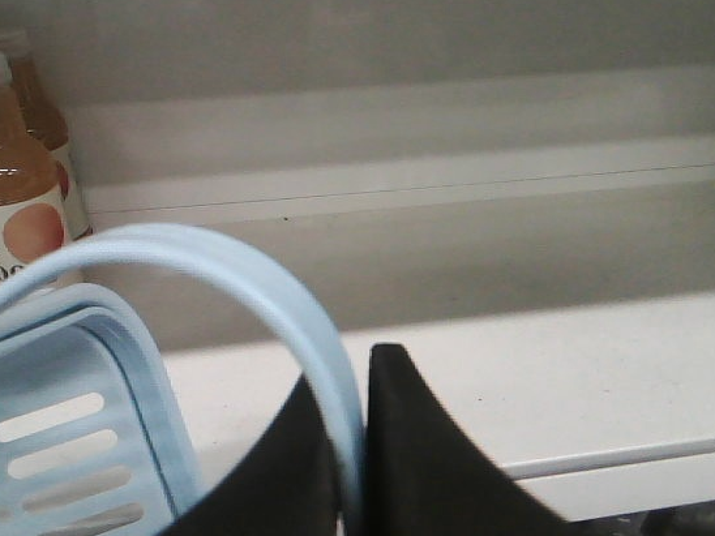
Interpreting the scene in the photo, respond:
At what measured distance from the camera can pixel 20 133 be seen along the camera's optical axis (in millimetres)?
426

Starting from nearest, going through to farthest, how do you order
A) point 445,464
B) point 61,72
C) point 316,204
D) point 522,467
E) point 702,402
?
point 445,464
point 522,467
point 702,402
point 61,72
point 316,204

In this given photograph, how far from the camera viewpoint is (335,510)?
72 millimetres

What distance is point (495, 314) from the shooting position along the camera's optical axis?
0.489 meters

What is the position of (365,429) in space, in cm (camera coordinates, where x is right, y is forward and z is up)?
(0.2, 11.7, -2.9)

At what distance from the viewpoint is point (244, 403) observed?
405mm

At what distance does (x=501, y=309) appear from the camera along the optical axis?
1.623 feet

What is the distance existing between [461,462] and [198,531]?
0.104 ft

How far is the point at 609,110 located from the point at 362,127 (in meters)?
0.248

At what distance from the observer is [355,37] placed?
559 mm

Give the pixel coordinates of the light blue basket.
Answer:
(43, 442)

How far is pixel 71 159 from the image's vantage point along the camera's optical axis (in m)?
0.544

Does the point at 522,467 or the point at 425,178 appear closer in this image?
the point at 522,467

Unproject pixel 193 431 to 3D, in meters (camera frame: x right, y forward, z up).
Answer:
(-0.096, 0.383, -0.095)

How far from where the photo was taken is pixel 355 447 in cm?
9.7

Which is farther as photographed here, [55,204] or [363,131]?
[363,131]

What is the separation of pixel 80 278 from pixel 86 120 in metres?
0.170

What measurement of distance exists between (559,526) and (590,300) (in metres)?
0.469
